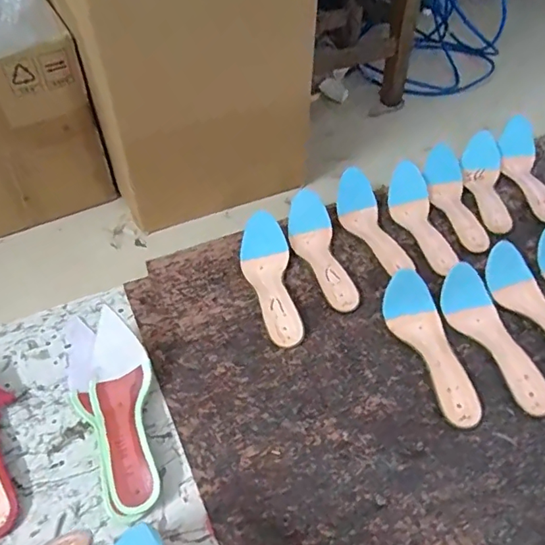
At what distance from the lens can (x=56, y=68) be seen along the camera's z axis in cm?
67.6

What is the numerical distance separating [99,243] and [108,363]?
276 millimetres

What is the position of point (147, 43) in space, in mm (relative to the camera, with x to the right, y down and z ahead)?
(-177, -324, 677)

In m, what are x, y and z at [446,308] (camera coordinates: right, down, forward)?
(0.252, 0.052, 0.694)

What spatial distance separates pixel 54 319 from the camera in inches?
27.52

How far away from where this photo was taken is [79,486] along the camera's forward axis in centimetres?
54.5

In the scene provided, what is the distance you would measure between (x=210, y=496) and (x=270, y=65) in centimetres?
62.6

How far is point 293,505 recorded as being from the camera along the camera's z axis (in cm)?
53.1

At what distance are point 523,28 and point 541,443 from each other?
110.9 cm

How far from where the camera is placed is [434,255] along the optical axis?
78.5cm

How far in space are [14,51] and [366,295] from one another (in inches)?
23.18

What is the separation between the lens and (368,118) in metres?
1.12

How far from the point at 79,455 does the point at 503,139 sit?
914 mm

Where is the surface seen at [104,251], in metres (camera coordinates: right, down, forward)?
(-0.283, -0.036, 0.807)

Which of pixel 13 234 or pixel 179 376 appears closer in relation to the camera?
pixel 179 376

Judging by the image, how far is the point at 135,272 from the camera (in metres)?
0.81

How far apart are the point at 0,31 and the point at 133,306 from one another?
38.7cm

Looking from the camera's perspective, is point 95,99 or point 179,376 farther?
point 95,99

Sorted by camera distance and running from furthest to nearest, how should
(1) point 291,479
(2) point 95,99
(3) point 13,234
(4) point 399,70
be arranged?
(4) point 399,70, (3) point 13,234, (2) point 95,99, (1) point 291,479

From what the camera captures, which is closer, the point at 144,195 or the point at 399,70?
the point at 144,195

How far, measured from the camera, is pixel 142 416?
59.6cm

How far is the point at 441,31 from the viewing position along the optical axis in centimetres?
129.5

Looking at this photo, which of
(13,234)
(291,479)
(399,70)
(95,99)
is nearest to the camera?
(291,479)
